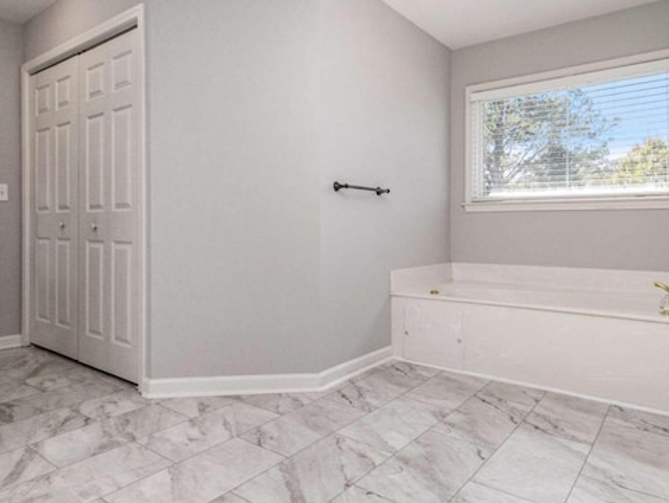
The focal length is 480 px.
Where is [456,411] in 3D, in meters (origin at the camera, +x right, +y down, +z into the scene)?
(0.58, 0.76, 2.35)

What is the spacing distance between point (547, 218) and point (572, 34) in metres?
1.28

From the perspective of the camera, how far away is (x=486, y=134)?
375 centimetres

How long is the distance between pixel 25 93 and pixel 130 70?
4.19 feet

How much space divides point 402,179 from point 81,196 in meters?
2.07

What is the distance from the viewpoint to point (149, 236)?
240cm

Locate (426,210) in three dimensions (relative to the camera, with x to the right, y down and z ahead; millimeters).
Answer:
(673, -307, 3554)

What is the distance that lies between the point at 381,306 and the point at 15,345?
2.56 metres

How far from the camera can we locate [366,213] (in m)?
2.91

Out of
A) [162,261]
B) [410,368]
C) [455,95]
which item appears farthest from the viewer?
[455,95]

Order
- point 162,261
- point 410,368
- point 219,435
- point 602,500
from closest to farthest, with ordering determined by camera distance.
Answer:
point 602,500, point 219,435, point 162,261, point 410,368

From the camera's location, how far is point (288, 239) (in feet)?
8.32

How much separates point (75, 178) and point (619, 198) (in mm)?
3483

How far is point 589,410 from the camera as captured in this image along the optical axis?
241cm

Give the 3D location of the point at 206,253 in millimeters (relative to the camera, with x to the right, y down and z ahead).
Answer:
(-668, 9, 2453)

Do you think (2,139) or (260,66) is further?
(2,139)

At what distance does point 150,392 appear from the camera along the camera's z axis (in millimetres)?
2418

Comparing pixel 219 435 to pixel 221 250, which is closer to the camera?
pixel 219 435

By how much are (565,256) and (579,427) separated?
4.95ft

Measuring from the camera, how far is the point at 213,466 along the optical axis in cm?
175

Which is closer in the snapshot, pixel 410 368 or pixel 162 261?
pixel 162 261

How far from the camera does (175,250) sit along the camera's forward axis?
242 cm

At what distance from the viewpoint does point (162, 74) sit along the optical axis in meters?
2.36
